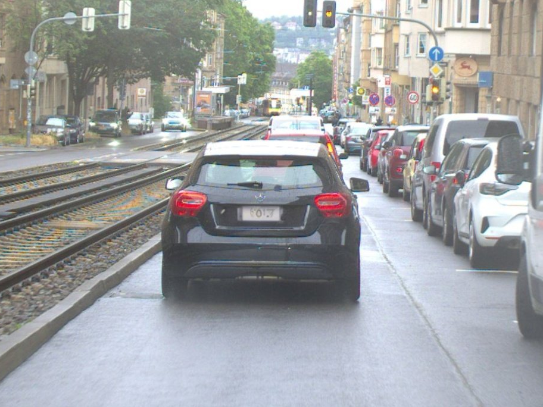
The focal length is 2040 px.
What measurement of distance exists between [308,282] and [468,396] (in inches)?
199

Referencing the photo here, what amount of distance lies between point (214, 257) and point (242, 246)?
0.87 ft

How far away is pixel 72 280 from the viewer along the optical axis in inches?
845

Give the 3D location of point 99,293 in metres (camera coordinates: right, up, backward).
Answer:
(-1.63, -0.85, -19.30)

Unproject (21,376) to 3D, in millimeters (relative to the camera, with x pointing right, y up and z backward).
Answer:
(-1544, -1061, -12616)

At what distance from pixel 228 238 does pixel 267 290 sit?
0.55 metres

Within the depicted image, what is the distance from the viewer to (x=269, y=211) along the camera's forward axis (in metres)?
17.3

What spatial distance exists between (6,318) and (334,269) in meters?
2.76

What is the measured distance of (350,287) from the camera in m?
17.2

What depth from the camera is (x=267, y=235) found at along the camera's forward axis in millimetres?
17121

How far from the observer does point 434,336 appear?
15938 mm

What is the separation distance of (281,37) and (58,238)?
1433 centimetres

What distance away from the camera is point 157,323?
54.8ft

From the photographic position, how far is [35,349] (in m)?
13.3

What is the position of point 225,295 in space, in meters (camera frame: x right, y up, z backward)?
(-0.40, -0.79, -17.57)

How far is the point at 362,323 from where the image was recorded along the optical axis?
1691 cm

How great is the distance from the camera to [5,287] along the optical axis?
2095 cm
